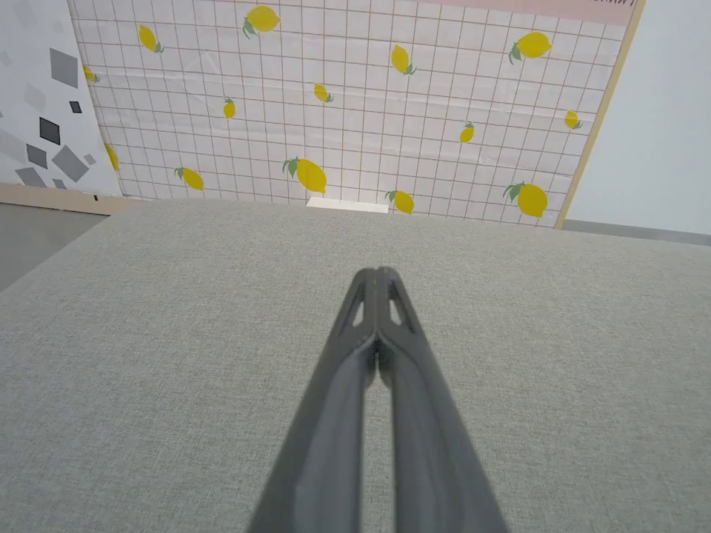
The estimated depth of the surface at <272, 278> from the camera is 32.7 centimetres.
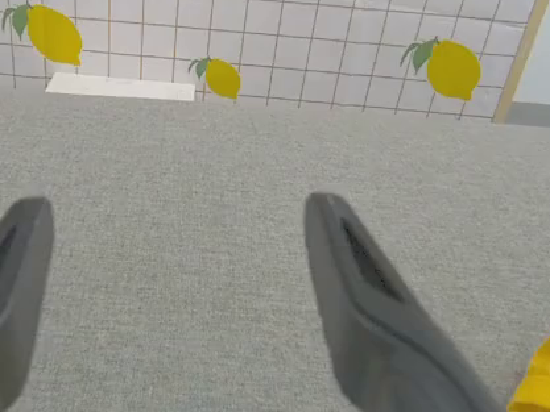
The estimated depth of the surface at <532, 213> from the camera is 37.6 centimetres.
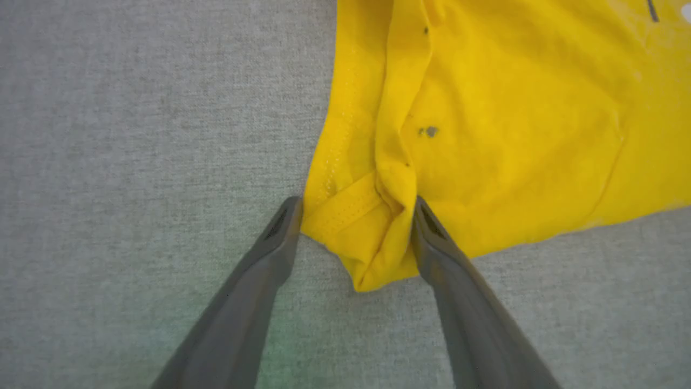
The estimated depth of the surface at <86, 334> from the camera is 9.0 centimetres.
